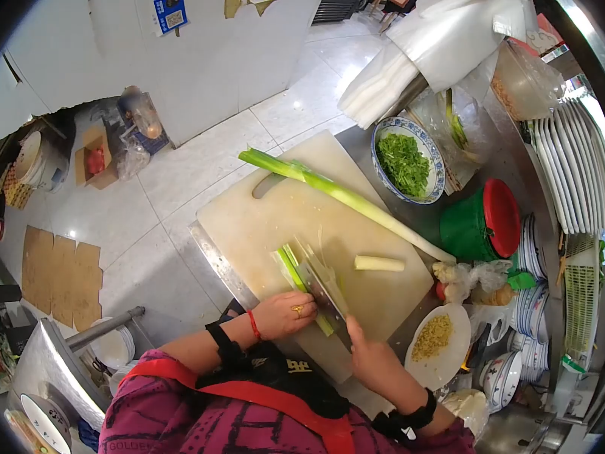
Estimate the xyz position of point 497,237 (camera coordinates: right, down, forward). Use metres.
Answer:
(0.431, 0.018, 0.380)

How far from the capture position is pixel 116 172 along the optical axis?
0.938 m

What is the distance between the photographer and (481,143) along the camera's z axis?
0.451 metres

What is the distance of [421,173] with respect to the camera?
0.479 metres

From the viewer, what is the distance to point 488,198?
37.8 centimetres

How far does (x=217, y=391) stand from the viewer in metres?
0.205

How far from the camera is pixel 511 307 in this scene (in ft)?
1.572

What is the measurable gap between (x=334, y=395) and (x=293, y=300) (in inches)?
6.98

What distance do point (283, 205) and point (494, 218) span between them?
1.490 ft

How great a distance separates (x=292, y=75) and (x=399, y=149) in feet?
3.845

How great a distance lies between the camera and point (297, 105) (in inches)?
52.20

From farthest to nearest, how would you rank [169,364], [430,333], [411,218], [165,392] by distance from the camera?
[411,218]
[430,333]
[169,364]
[165,392]

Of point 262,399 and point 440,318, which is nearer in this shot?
point 262,399

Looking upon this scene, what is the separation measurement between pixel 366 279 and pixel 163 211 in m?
1.060

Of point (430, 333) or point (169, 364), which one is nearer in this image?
point (169, 364)

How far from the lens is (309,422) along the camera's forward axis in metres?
0.178

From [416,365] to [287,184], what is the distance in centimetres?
51.1

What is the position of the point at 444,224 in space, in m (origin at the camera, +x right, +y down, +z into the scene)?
(0.366, -0.008, 0.523)

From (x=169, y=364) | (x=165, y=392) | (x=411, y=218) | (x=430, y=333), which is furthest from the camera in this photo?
(x=411, y=218)

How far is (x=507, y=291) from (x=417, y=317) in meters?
0.235

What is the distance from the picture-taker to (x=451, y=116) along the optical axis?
0.454 m

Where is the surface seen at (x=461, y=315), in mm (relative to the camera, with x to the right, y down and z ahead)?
(398, 217, 450)
